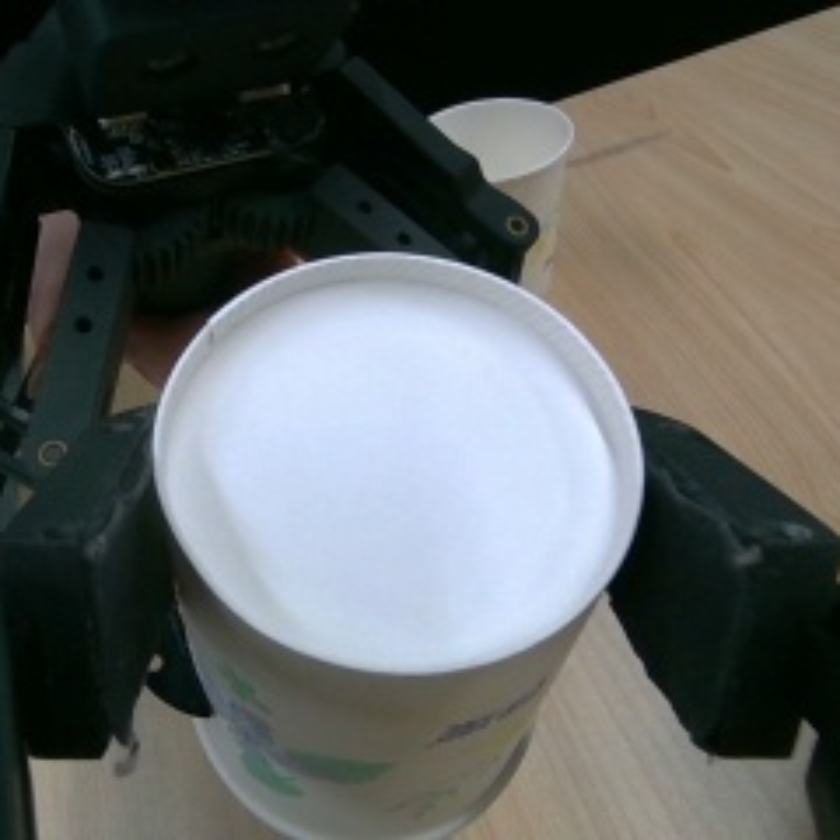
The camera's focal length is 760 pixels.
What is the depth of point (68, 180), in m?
0.147
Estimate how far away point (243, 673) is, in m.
0.082
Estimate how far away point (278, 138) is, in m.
0.150
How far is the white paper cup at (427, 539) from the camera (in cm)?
8.0
